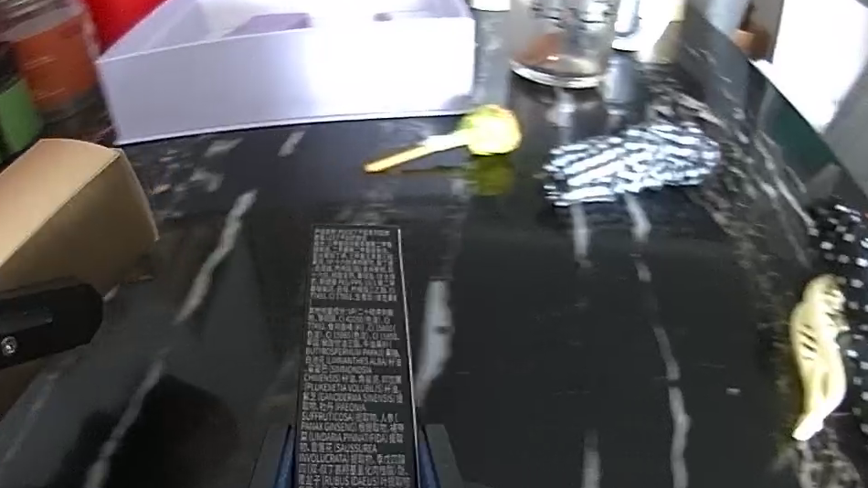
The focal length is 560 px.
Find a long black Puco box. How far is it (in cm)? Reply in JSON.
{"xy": [357, 400], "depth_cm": 11.9}
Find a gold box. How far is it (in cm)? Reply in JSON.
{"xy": [40, 227], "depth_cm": 13.3}
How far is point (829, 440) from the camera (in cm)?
14.0
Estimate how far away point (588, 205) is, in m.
0.243
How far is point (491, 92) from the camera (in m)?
0.337
